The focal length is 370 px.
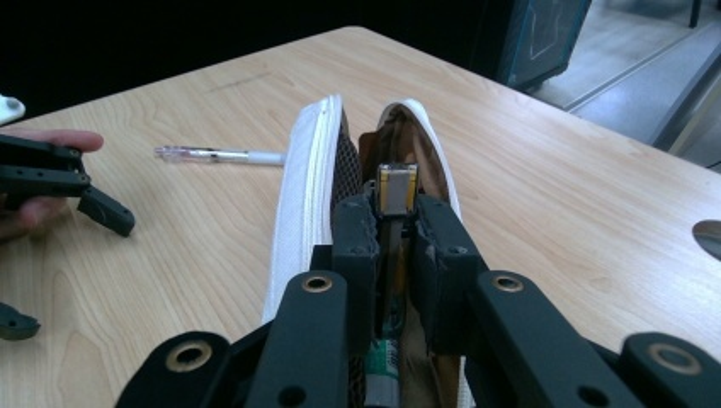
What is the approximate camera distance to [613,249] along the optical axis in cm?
26.2

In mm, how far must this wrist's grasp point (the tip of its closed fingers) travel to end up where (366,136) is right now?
157

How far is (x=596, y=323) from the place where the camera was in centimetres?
22.2

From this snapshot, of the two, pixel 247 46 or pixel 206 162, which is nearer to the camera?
pixel 206 162

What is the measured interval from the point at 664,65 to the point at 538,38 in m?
0.98

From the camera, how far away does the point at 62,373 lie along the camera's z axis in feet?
0.68

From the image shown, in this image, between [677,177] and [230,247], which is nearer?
[230,247]

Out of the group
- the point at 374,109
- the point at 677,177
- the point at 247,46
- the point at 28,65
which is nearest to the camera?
the point at 677,177

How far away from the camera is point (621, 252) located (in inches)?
10.25

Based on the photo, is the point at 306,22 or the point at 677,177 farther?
the point at 306,22

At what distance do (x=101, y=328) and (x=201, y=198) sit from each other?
0.12m

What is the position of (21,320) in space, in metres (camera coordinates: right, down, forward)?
(-0.187, 0.065, 0.203)

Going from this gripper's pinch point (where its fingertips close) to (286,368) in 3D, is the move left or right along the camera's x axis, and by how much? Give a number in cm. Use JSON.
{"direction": "left", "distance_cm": 1.9}

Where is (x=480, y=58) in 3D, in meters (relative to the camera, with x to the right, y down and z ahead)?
(0.438, -0.527, 1.338)

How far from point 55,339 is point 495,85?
47.0cm

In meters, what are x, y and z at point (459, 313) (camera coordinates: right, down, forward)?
(0.021, 0.023, 0.077)

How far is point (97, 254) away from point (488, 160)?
32.8 centimetres

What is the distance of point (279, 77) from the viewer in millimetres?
472

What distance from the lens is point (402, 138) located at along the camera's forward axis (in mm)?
233

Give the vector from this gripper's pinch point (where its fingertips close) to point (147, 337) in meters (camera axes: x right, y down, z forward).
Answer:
(-0.137, 0.074, 0.109)

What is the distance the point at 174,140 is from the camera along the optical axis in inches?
14.76

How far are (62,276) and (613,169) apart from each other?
44.6 cm

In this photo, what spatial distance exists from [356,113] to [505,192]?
183 mm

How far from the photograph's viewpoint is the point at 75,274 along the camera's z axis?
0.842 ft

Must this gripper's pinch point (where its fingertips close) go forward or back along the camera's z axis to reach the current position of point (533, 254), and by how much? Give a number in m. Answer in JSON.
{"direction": "forward", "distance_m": 0.148}

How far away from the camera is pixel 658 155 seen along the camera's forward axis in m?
0.34

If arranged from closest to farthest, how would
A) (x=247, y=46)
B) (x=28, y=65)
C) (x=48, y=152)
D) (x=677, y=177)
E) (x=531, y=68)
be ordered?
(x=48, y=152)
(x=677, y=177)
(x=28, y=65)
(x=247, y=46)
(x=531, y=68)
